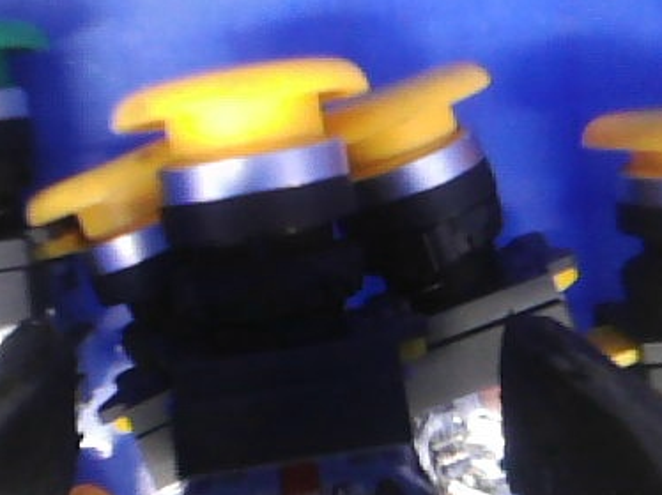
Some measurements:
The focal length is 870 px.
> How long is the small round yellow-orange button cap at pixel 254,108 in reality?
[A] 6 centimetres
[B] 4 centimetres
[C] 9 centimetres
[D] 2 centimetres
[B]
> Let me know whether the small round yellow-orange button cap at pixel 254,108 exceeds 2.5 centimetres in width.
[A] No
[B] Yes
[A]
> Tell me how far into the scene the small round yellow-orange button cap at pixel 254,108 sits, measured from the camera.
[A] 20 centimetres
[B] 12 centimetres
[B]
